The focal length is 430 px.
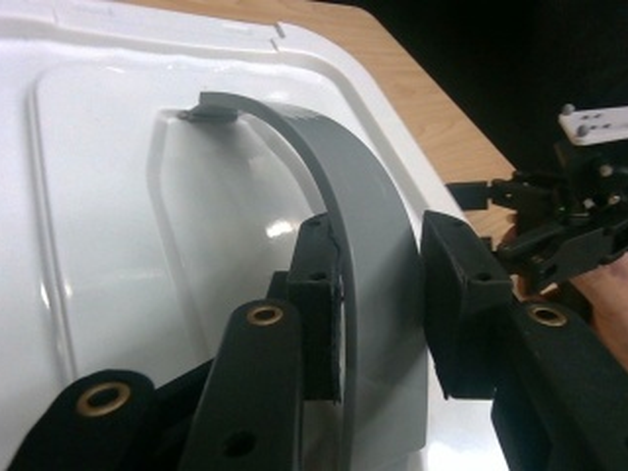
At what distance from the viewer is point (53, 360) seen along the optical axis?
0.378 feet

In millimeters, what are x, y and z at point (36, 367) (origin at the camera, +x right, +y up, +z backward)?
(-70, -34, -112)

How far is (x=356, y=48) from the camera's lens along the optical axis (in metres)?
0.550

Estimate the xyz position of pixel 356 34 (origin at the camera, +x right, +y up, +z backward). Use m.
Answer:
(0.058, 0.273, -0.575)

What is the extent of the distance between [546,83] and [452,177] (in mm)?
777

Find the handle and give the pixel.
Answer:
(367, 185)

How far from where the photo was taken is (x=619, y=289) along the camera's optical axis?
0.296m

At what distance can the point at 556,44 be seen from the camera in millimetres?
996

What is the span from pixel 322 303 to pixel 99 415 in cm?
4.0

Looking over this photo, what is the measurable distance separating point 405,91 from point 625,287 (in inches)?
13.48

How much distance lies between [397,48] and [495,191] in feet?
1.169

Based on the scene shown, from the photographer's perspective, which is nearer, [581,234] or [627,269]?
[581,234]

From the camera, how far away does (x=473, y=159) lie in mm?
497

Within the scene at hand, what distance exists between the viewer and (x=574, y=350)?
6.1 cm

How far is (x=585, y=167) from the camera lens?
258mm

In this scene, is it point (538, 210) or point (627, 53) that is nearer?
point (538, 210)

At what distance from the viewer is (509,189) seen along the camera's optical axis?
32.2 cm

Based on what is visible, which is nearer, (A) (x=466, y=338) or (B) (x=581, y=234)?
(A) (x=466, y=338)
